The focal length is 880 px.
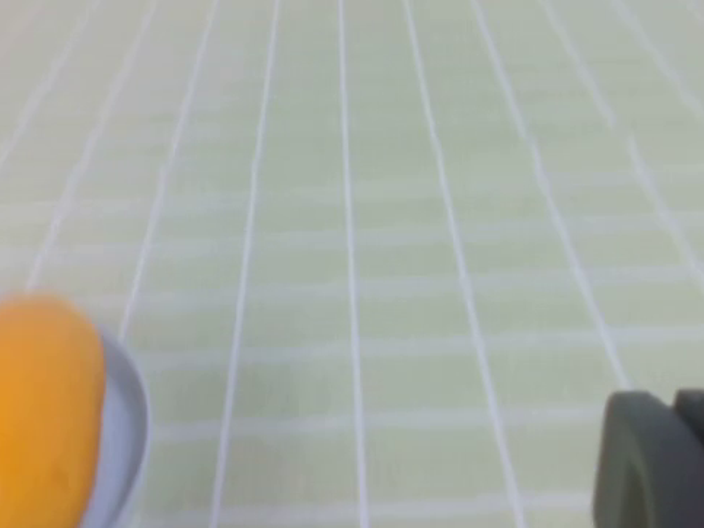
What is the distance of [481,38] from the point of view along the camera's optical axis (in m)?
0.661

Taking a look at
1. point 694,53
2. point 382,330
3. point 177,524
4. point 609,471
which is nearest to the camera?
point 609,471

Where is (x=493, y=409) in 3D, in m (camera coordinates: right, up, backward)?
(0.057, -0.059, -0.357)

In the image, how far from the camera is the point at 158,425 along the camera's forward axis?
357mm

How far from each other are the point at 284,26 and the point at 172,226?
27.7 cm

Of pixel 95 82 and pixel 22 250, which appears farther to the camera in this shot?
pixel 95 82

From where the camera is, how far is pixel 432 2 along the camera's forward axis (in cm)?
72.3

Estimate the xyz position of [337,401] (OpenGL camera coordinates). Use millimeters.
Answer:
(-6, -57, -364)

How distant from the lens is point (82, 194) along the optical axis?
1.661 feet

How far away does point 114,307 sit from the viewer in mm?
422

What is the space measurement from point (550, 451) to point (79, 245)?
0.874 ft

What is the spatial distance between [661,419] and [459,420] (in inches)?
9.88

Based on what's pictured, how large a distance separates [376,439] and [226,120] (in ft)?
0.971

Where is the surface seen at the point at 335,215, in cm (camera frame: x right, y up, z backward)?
(-0.9, 2.7, -48.0)

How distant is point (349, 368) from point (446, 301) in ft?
0.208

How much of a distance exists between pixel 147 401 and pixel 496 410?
0.452 feet

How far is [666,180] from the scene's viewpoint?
1.617 feet

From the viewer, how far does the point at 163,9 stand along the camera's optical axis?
2.415 ft

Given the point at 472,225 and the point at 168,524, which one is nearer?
the point at 168,524

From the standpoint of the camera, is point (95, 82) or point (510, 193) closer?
point (510, 193)

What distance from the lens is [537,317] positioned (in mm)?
403

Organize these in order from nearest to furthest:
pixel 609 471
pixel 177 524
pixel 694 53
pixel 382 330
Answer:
pixel 609 471 → pixel 177 524 → pixel 382 330 → pixel 694 53

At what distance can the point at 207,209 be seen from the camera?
1.607 feet
